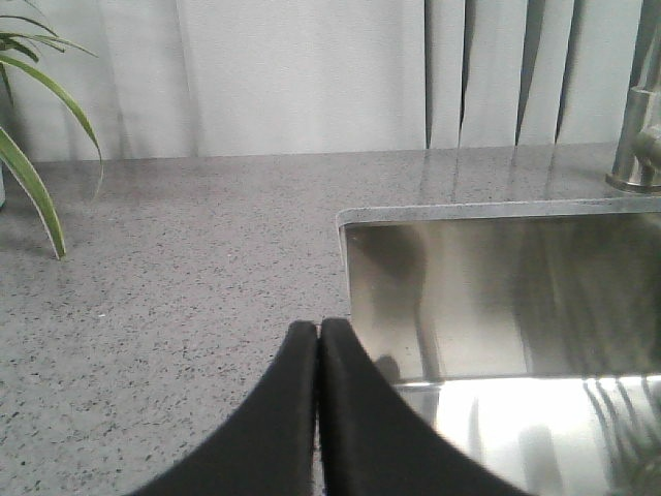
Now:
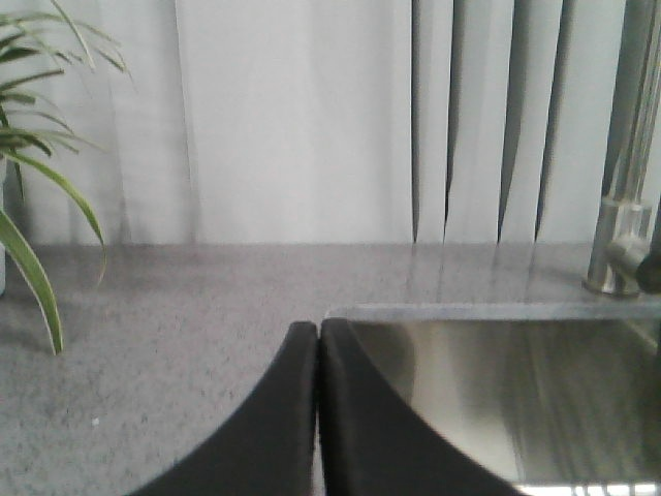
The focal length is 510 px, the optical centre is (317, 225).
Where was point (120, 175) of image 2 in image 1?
[115, 84]
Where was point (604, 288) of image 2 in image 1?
[630, 181]
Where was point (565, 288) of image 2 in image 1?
[587, 185]
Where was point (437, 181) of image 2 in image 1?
[451, 80]
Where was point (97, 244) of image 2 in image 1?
[97, 159]
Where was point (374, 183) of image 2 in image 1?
[384, 85]
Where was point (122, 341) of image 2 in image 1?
[126, 245]
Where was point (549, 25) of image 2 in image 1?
out of view
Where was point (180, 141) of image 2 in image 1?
[175, 44]
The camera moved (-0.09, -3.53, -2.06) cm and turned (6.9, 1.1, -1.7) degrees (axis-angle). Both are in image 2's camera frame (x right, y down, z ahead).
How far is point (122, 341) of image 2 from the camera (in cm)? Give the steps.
In image 1: (126, 245)
Lens distortion: small
With the camera's turn undone = (126, 245) rotated by (-6.9, -1.1, 1.7) degrees = (111, 302)
Shift in y = 302 - 341 = -39 px
Pixels from centre = 302 - 225 = 77 px
Depth = (focal length · move down - pixels from centre · move ahead) / shift = (510 · (-3.53) - 77 · (-2.06)) / (-39) = (-1800.3 - (-158.62)) / (-39) = -1641.68 / (-39) = 42.1 cm
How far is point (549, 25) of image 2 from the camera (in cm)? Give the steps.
In image 1: out of view, so can't triangulate
Estimated depth ≈ 57.8 cm
